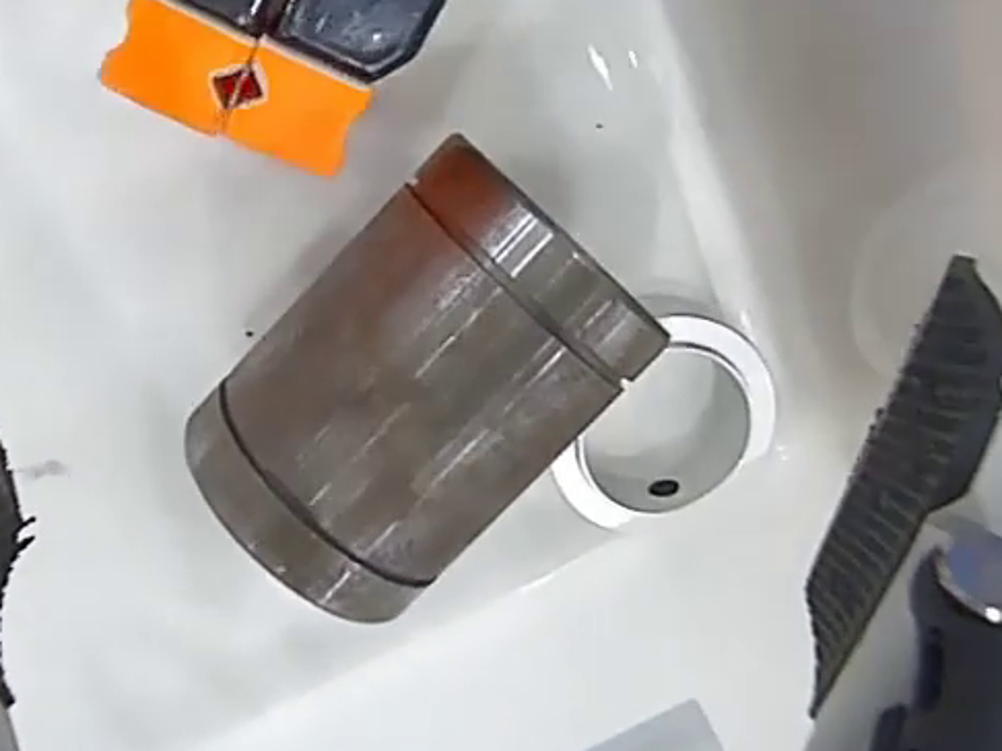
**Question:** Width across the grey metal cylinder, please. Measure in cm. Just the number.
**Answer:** 4.9

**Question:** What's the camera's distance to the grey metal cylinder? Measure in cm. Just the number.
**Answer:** 15.3

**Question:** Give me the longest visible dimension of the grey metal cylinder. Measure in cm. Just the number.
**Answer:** 7.0

